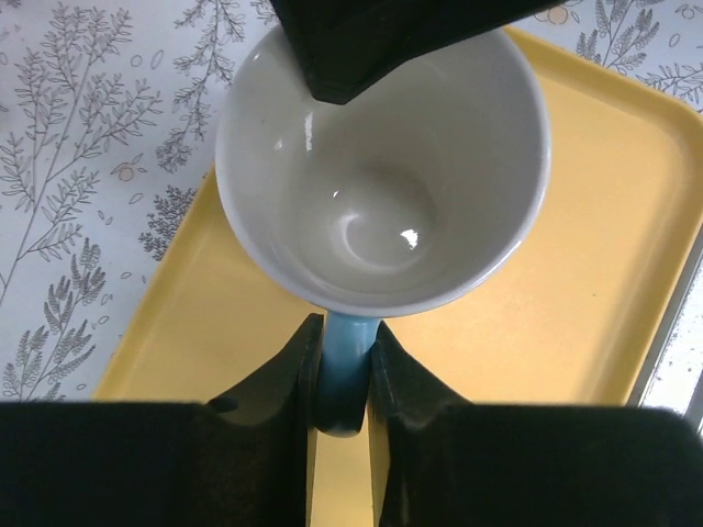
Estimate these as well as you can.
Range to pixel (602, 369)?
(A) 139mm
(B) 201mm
(B) 201mm
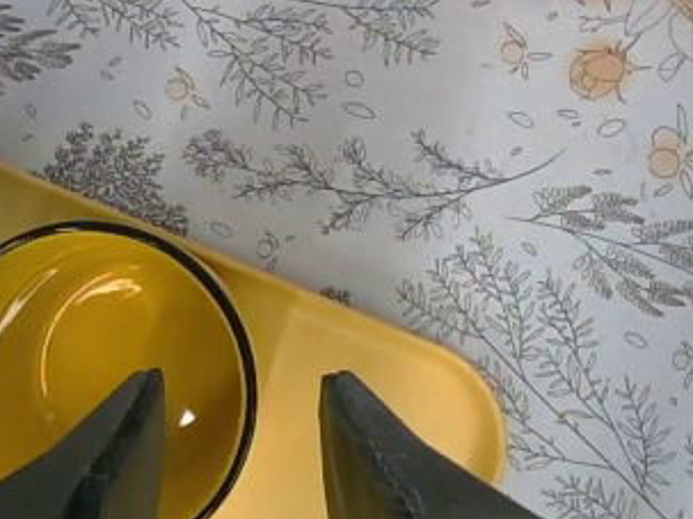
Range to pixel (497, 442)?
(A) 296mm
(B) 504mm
(A) 296mm
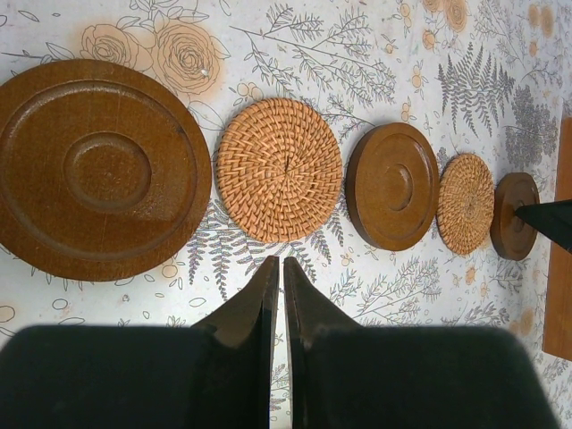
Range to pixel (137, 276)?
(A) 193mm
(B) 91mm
(A) 193mm
